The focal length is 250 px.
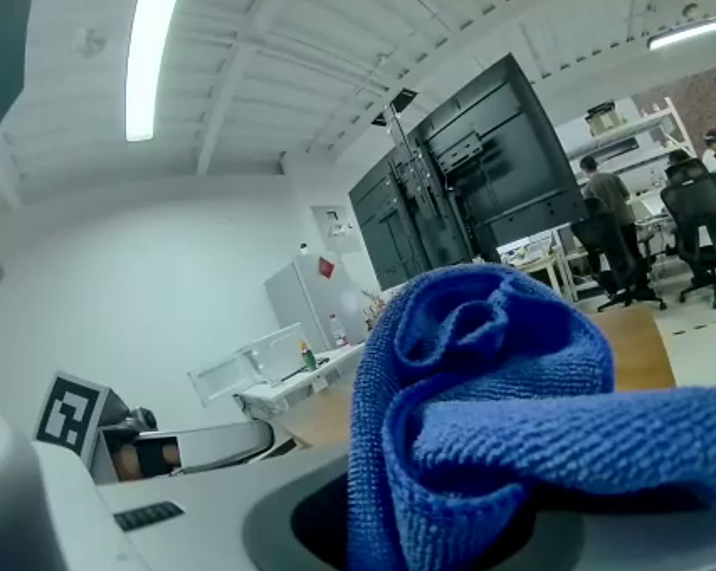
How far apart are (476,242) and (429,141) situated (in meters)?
0.514

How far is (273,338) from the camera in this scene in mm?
1401

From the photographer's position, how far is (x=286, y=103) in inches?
84.56

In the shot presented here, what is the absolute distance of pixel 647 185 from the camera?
5.750 feet

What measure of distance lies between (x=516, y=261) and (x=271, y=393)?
2.566 metres

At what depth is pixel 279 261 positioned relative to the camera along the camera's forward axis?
2.516m

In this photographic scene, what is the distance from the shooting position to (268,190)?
8.756 ft

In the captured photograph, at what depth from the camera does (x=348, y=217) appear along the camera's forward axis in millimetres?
3024

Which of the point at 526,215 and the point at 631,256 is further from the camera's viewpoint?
the point at 631,256

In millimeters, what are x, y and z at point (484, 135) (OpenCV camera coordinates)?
(457, -600, 834)

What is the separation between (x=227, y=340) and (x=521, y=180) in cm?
229.0

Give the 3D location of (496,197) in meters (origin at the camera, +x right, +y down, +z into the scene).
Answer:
(0.516, -0.355, 0.861)

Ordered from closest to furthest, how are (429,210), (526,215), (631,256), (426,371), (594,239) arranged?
1. (426,371)
2. (526,215)
3. (429,210)
4. (631,256)
5. (594,239)

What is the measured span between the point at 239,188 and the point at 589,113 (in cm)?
398.9

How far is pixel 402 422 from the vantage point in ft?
0.212

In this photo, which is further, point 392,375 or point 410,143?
point 410,143

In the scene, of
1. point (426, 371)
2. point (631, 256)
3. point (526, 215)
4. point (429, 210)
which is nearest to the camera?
point (426, 371)

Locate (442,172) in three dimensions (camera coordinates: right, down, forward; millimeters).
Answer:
(321, -463, 944)

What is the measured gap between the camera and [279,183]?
276.2 centimetres

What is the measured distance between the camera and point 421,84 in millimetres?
2082

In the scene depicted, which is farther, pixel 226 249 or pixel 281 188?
pixel 281 188

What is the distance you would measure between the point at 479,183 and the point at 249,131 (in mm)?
2362

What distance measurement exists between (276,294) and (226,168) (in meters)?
1.444
